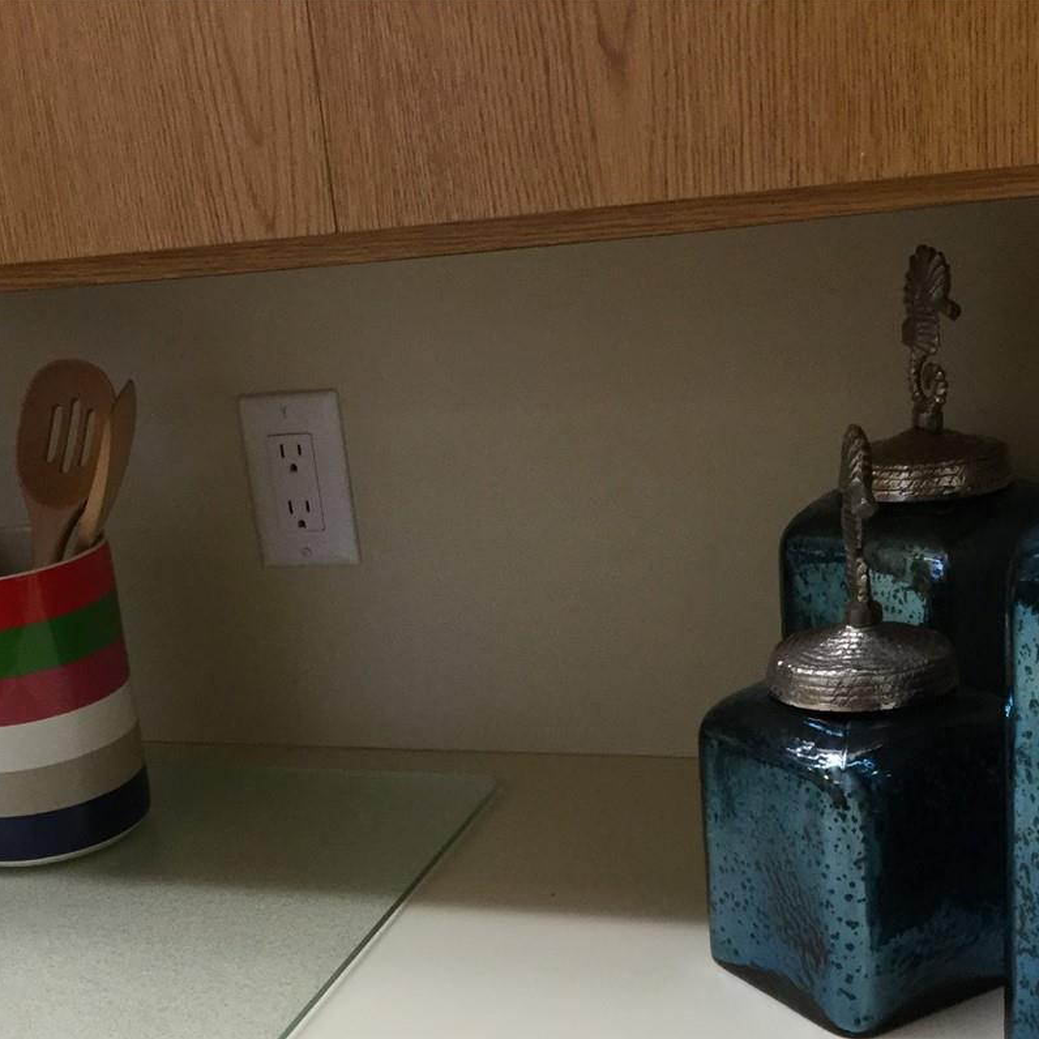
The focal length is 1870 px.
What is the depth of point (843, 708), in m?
0.826
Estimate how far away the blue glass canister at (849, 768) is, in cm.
88.4
